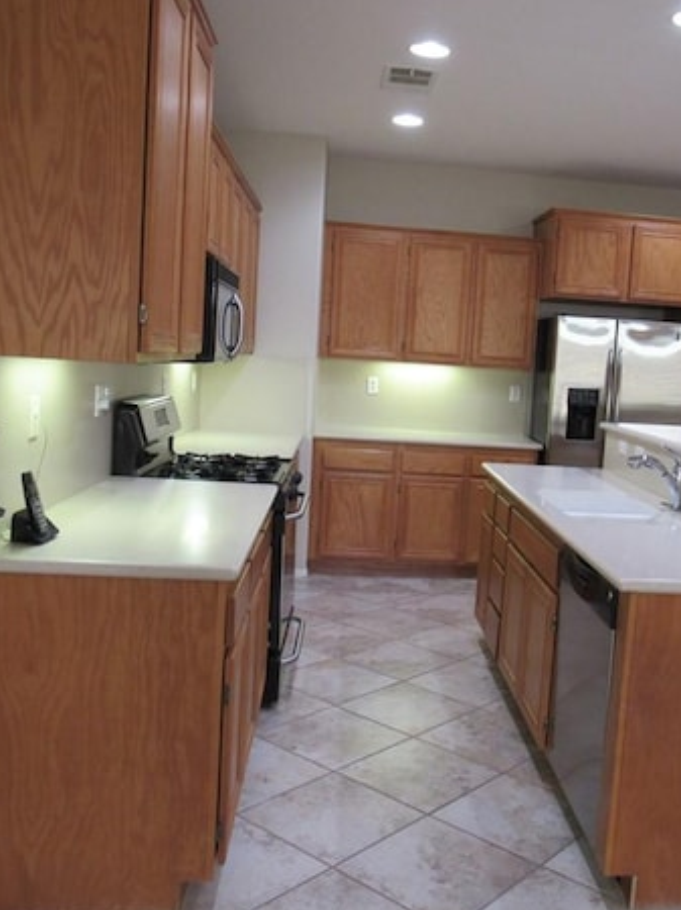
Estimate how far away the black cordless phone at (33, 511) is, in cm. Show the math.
Edges: (21, 473), (51, 540)
Physical size parallel to the image plane: about 18.3 cm
Size in the image = sqrt((51 - 21)^2 + (540 - 473)^2) = 73 px
Focal length: about 880 px
Distance from the camera = focal length * physical size / size in the image = 880 * 18.3 / 73 = 220.6 cm
